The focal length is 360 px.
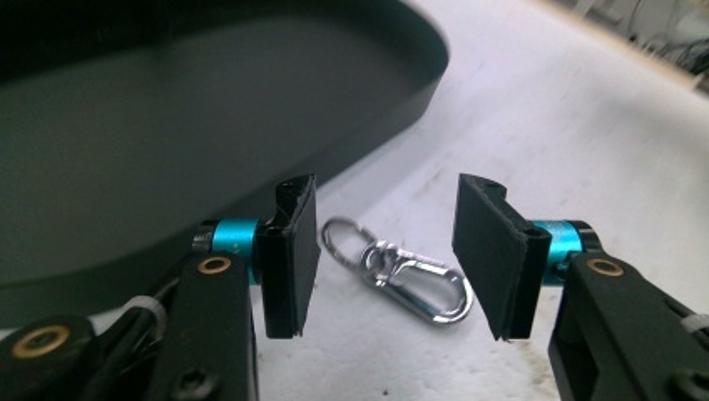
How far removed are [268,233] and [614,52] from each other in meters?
0.461

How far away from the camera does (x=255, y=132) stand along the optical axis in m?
0.184

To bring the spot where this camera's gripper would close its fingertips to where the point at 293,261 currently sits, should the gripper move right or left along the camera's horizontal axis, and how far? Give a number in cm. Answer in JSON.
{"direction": "left", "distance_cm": 2.3}

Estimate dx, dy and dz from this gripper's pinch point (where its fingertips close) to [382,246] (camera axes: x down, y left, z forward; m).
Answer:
(0.013, -0.002, 0.047)

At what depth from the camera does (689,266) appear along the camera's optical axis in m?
0.204

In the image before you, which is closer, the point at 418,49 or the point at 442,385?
the point at 442,385

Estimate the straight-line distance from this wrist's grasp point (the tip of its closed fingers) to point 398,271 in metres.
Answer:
0.048

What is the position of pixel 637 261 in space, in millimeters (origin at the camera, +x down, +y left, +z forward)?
(33, -154, 196)

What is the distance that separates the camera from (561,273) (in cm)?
7.8

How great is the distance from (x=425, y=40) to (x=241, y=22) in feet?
0.412

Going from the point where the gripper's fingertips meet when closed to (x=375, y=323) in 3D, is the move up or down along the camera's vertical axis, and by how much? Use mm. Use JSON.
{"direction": "down", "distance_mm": 40}

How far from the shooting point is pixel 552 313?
161 millimetres

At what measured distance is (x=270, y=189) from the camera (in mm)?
127

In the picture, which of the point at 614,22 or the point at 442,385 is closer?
the point at 442,385

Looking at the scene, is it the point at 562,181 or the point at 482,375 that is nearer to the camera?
the point at 482,375

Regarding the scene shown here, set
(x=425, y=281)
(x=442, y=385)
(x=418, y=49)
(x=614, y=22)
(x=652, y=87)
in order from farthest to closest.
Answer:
(x=614, y=22), (x=652, y=87), (x=418, y=49), (x=425, y=281), (x=442, y=385)

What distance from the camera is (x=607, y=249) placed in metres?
0.196

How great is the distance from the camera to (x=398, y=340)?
137 mm

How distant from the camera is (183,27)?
221 mm

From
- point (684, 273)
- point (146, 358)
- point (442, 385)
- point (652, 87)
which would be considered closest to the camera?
point (146, 358)

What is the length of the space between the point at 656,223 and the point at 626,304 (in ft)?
0.699

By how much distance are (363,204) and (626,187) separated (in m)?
0.186

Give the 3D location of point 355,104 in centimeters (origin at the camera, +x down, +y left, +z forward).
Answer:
(-5.8, 0.0, 21.9)

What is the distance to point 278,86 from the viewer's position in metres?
0.212

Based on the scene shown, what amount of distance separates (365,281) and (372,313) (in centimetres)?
1.3

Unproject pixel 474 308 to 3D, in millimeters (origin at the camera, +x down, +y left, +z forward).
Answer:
(46, -51, 154)

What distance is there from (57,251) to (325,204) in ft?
0.329
